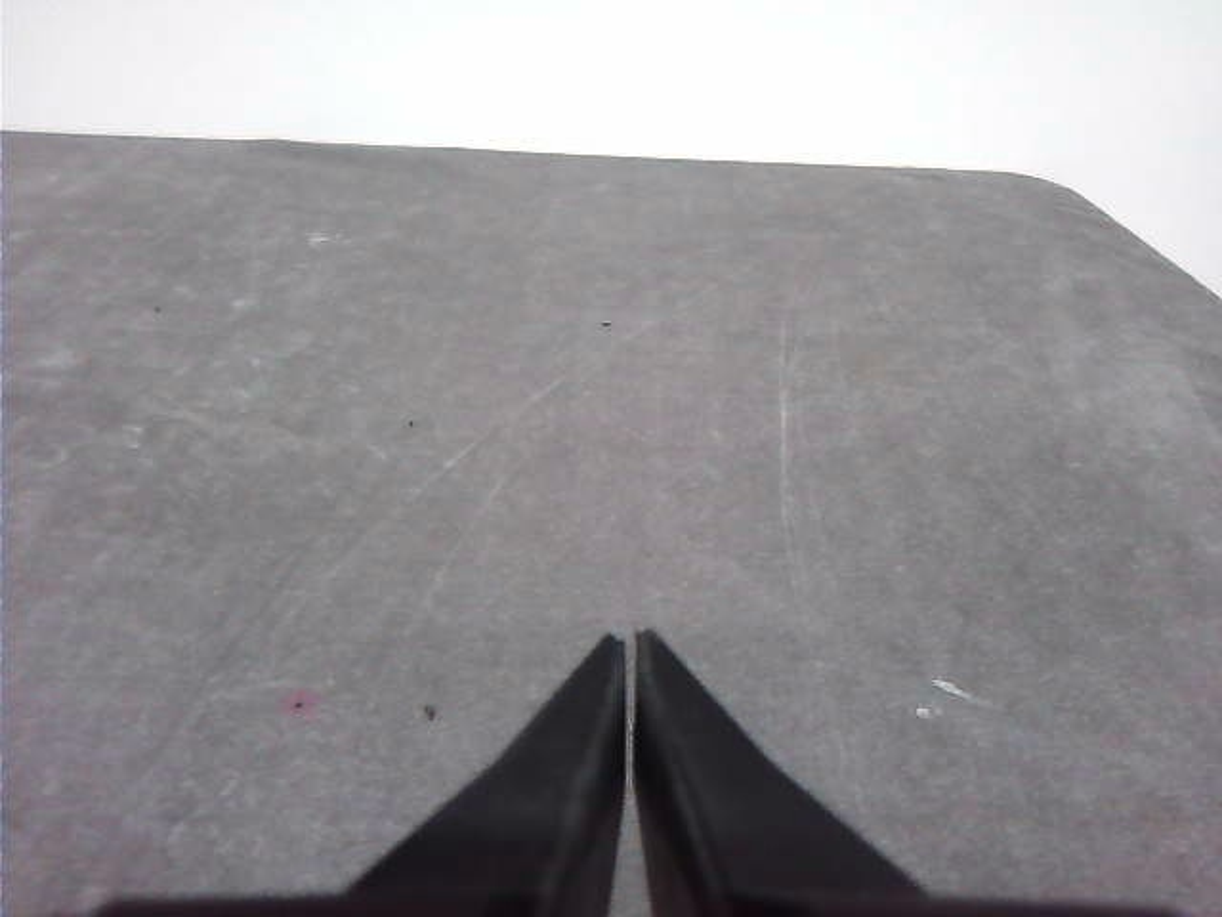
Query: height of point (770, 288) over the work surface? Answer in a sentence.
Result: It's 0.0 in up.
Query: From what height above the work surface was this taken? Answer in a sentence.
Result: The camera is at 8.1 in.
